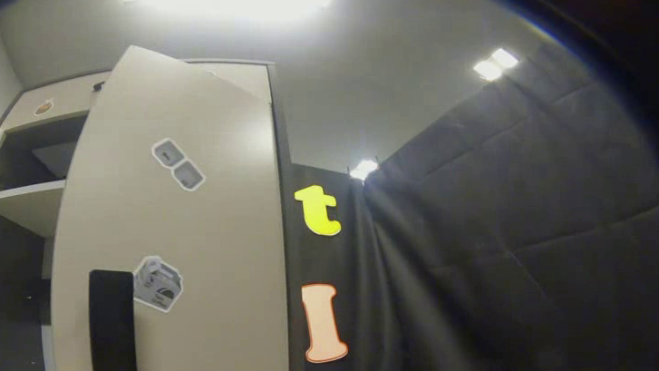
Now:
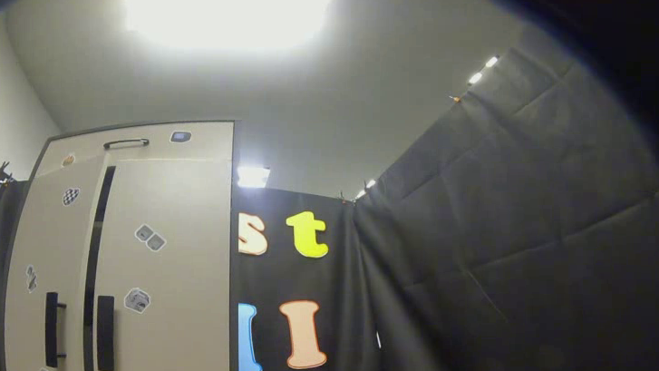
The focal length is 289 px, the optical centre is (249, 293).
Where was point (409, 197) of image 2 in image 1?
[435, 173]
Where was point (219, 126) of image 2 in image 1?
[251, 70]
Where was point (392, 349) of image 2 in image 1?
[418, 340]
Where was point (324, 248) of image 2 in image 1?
[336, 226]
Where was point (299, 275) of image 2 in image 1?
[313, 255]
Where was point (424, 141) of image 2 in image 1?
[451, 116]
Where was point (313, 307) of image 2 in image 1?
[330, 291]
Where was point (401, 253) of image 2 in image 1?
[426, 233]
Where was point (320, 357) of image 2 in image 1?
[341, 349]
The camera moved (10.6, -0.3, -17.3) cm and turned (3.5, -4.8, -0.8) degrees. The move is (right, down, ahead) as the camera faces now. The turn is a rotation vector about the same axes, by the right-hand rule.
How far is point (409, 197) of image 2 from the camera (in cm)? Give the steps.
Match in image 1: (435, 173)
Lens distortion: too large to triangulate
Depth by eye ≈ 89.6 cm
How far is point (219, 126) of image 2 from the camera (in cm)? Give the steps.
Match in image 1: (251, 70)
Lens distortion: too large to triangulate
Depth by eye ≈ 60.1 cm
